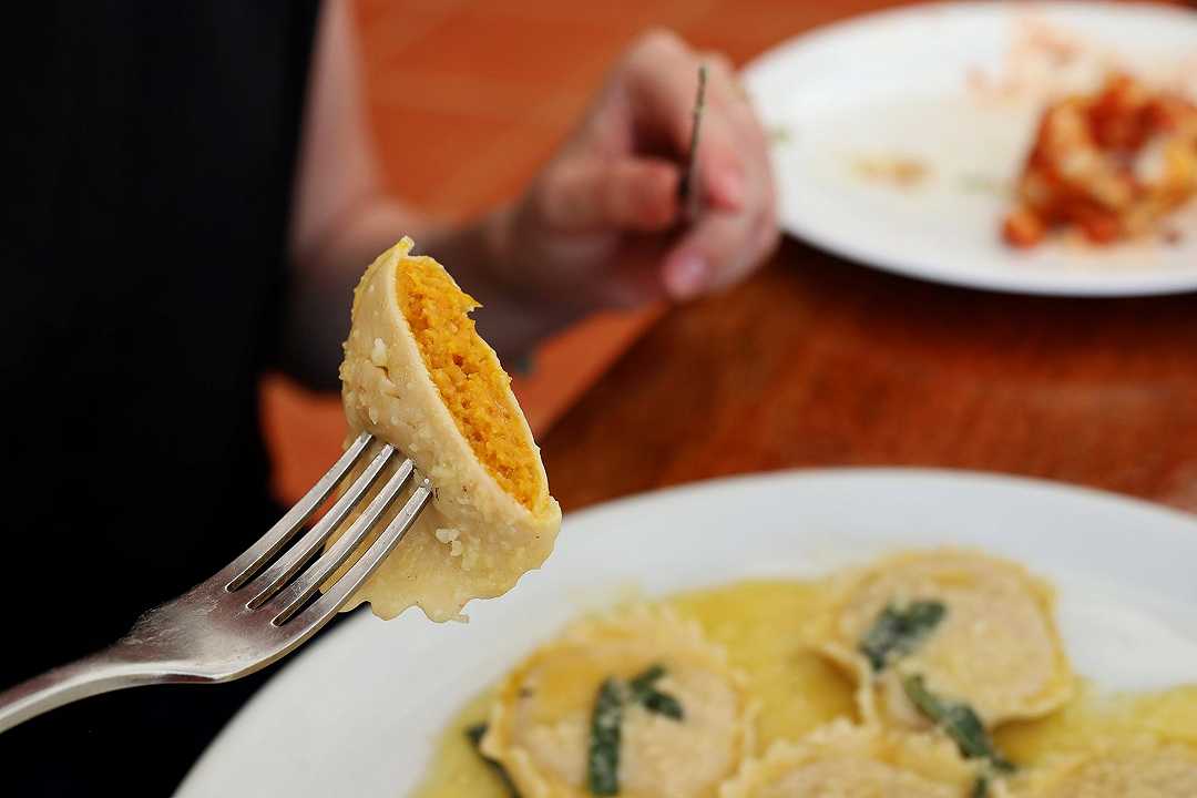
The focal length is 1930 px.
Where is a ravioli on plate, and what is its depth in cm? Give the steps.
Location: (947, 638)
Opposite edges: (822, 620), (1066, 656)
Span in the image = √((1066 - 822)² + (656 - 620)²) = 247 px
True span ≈ 5.3 cm
Depth = focal length · true span / span in the image = 1930 · 5.3 / 247 = 41.4 cm
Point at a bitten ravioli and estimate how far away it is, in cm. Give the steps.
Location: (446, 439)
Opposite edges: (395, 245), (481, 597)
Span in the image = √((481 - 395)² + (597 - 245)²) = 362 px
True span ≈ 6.5 cm
Depth = focal length · true span / span in the image = 1930 · 6.5 / 362 = 34.7 cm
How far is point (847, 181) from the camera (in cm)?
61.6
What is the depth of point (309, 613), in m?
0.338
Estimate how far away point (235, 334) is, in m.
0.552
